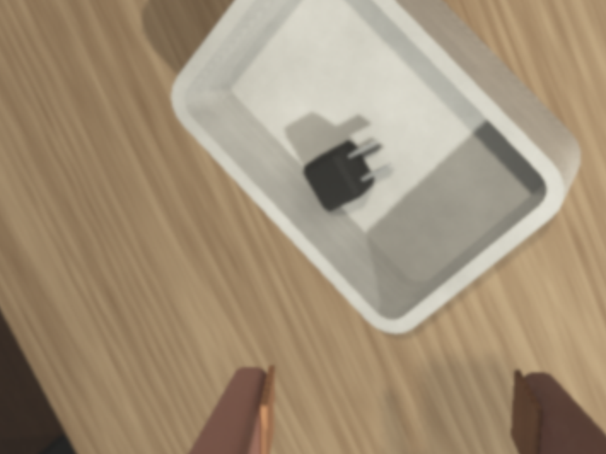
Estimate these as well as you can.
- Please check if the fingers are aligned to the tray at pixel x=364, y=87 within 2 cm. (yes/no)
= no
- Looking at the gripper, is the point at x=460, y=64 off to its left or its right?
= right
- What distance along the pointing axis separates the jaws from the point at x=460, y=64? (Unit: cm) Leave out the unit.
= 20.9
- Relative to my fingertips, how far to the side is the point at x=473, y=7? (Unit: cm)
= 5.1 right
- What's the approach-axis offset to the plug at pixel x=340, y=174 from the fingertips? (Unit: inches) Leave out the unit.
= 10.1
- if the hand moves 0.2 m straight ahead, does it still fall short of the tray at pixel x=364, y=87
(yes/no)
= yes
